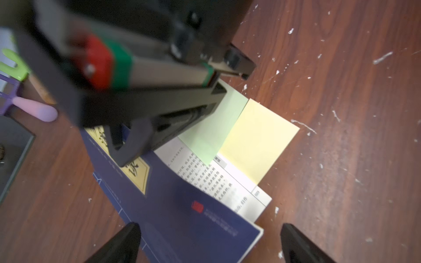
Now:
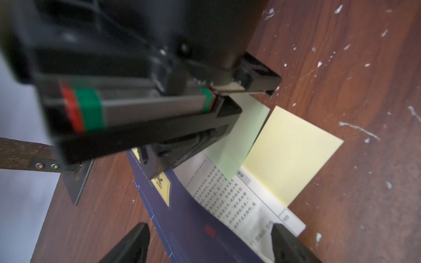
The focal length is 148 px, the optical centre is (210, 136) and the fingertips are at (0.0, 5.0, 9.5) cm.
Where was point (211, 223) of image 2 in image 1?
[200, 199]
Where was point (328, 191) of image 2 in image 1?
[283, 173]
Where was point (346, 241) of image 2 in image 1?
[296, 210]
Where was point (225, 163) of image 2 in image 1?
[203, 149]
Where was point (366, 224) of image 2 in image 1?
[308, 195]
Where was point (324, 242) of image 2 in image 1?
[281, 213]
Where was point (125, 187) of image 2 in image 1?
[78, 184]
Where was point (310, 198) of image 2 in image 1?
[271, 180]
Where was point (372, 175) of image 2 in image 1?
[311, 159]
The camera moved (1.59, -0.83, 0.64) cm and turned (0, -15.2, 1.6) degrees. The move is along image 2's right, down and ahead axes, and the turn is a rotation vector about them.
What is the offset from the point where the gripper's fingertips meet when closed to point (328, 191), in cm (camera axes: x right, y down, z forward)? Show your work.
Match in image 1: (283, 173)
Lens distortion: small
Corrected for the turn = (283, 173) rotated by (0, 15.2, -1.6) degrees = (342, 177)
Parallax in x = 342 - 328 = 14 px
Pixels from centre = 342 - 210 = 132 px
Depth = (focal length * move right - pixels from centre * move ahead) / parallax = (148 * 1.59 - 132 * 0.64) / 14 = (235.32 - 84.48) / 14 = 150.84 / 14 = 10.8 cm
Right of the camera: about 8.7 cm
Down from the camera: about 3.7 cm
Offset = (right, down, depth) - fingertips = (8.7, 3.7, 10.8) - (0.0, 5.0, 9.5) = (8.7, -1.3, 1.3) cm
Would closing now pinch that exact spot? no
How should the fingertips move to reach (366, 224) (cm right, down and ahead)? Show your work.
Match in image 1: (308, 195)
Lens distortion: small
Corrected for the turn = (308, 195) rotated by (0, 15.2, -1.6) degrees = (381, 207)
Parallax in y = 207 - 224 = -17 px
Pixels from centre = 207 - 136 = 71 px
Depth = (focal length * move down - pixels from centre * move ahead) / parallax = (148 * (-0.83) - 71 * 0.64) / (-17) = (-122.84 - 45.44) / (-17) = -168.28 / (-17) = 9.9 cm
Right of the camera: about 10.6 cm
Down from the camera: about 5.5 cm
Offset = (right, down, depth) - fingertips = (10.6, 5.5, 9.9) - (0.0, 5.0, 9.5) = (10.6, 0.5, 0.4) cm
Would closing now pinch that exact spot? no
